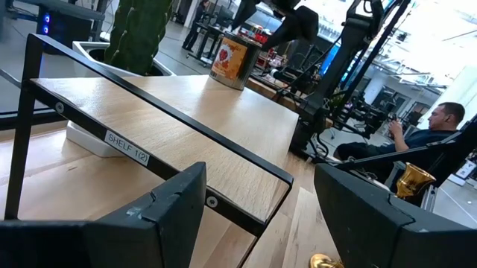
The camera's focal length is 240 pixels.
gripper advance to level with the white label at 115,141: 6.0 cm
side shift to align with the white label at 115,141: Left 9.8 cm
